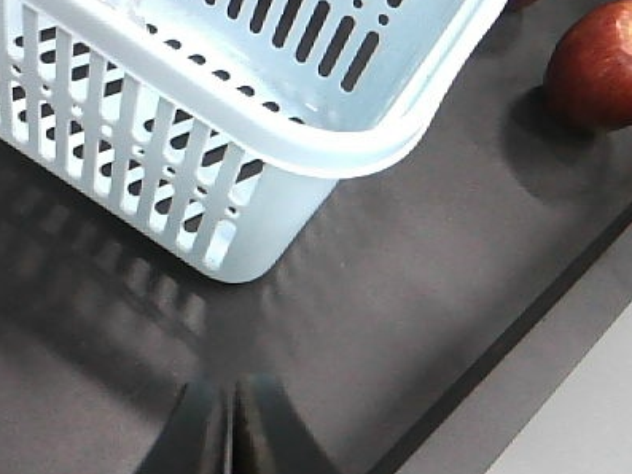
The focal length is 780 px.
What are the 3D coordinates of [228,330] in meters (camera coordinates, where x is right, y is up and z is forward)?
(-0.042, -0.045, 0.379)

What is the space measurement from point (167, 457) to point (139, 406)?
26.5 centimetres

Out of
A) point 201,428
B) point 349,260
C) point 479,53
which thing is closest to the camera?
point 201,428

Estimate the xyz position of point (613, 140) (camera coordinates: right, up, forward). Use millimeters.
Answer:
(194, 64, 551)

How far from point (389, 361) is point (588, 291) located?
98 millimetres

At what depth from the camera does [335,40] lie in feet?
1.560

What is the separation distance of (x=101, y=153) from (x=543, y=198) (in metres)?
0.275

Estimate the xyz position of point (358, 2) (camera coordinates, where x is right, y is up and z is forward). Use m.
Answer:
(0.024, 0.133, 0.454)

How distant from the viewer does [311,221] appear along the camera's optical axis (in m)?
0.431

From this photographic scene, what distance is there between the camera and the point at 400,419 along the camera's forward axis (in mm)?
382

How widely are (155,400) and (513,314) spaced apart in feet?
0.657

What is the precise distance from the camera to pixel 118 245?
38.5 centimetres

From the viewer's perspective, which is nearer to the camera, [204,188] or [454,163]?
[204,188]

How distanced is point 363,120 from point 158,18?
0.465 feet

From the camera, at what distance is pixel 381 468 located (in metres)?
0.345

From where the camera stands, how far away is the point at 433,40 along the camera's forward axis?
0.402 meters

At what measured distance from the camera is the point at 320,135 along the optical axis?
0.874ft

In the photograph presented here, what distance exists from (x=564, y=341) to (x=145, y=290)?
0.194m

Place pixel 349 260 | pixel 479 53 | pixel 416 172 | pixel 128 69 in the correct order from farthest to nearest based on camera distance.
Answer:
pixel 479 53 → pixel 416 172 → pixel 349 260 → pixel 128 69

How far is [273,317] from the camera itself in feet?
1.282

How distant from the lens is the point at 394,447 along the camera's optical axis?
0.364 m

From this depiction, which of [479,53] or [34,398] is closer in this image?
[34,398]

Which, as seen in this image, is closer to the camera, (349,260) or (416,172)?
(349,260)
